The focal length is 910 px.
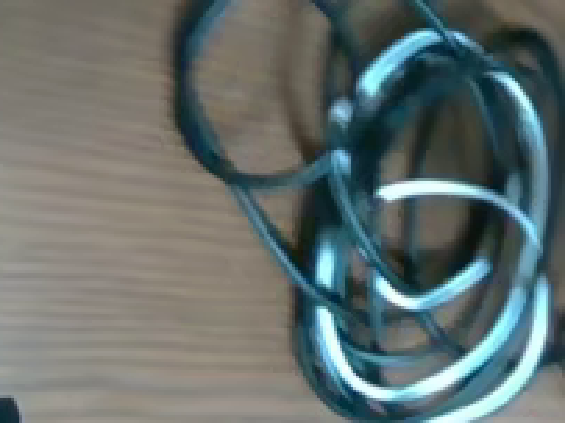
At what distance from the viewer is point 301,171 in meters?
0.29

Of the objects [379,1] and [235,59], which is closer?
[235,59]

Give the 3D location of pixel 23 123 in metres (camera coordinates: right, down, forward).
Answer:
(-0.066, -0.023, 0.239)

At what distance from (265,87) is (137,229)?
0.198 feet

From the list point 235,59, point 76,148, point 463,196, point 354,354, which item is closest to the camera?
point 76,148

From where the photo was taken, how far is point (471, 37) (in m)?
0.34

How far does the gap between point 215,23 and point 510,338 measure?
17.2 centimetres

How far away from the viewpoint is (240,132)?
0.923 feet

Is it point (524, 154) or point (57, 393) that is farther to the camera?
point (524, 154)

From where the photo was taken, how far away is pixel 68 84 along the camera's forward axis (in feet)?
0.81

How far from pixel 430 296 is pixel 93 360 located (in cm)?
12.7

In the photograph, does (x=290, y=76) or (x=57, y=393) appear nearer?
(x=57, y=393)

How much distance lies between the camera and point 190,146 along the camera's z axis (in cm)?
26.9

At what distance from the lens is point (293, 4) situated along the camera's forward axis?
0.946ft

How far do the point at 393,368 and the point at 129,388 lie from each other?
4.11 inches

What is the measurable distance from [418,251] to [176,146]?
0.11 m

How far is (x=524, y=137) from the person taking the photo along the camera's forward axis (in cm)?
34.8

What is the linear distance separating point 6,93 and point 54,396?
0.08 metres

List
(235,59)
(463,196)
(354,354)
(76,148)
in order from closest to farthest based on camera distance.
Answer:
(76,148)
(235,59)
(354,354)
(463,196)

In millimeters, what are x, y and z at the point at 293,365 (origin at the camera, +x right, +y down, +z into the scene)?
(4, 50, 304)

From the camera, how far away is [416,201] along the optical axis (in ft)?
1.09

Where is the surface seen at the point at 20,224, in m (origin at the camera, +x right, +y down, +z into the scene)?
(-0.067, 0.003, 0.242)

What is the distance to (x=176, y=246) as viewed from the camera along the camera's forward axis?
10.69 inches
